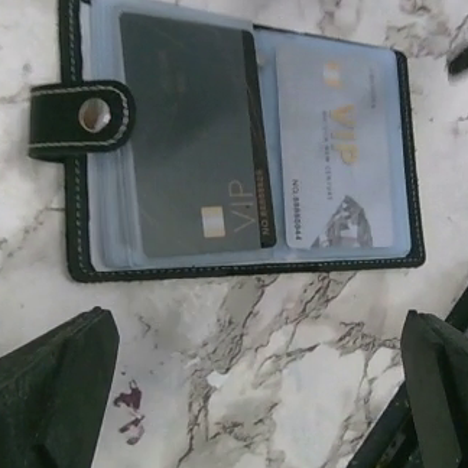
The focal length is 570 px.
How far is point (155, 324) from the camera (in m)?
0.207
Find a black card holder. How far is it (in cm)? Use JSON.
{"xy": [81, 117], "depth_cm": 16.6}
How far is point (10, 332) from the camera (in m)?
0.183
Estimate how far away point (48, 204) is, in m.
0.192
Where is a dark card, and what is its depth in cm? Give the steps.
Position in the image: (197, 143)
Edge pixels: (183, 23), (209, 252)
Span in pixels = √((209 − 183)² + (252 − 23)²) = 230 px
Physical span ≈ 8.5 cm
Depth = focal length × physical span / span in pixels = 570 × 8.5 / 230 = 21.1 cm
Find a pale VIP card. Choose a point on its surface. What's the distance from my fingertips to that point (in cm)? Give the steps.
Where the fingertips would meet: pixel (257, 327), depth ≈ 14.9 cm
Pale VIP card: pixel (331, 96), depth ≈ 24.5 cm
Ahead = object depth − fingertip depth = 24.5 − 14.9 = 9.6 cm
Right of the fingertips ≈ 2.7 cm
Down from the fingertips ≈ -8.8 cm
Straight-line distance = √(ahead² + right² + down²) = √(9.6² + 2.7² + (-8.8)²) = 13.3 cm
